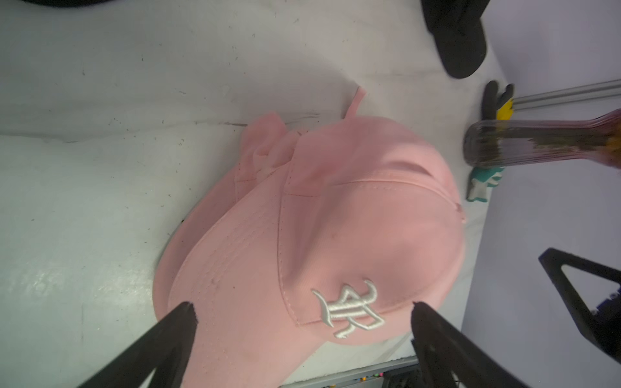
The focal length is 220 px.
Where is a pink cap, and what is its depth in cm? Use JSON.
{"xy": [309, 185], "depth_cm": 16.2}
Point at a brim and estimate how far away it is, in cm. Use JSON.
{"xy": [251, 346], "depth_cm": 16.2}
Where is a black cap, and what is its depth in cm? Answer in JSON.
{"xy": [451, 16], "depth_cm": 34.6}
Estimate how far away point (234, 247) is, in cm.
16.4
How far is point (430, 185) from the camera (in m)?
0.148
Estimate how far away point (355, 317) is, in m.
0.147
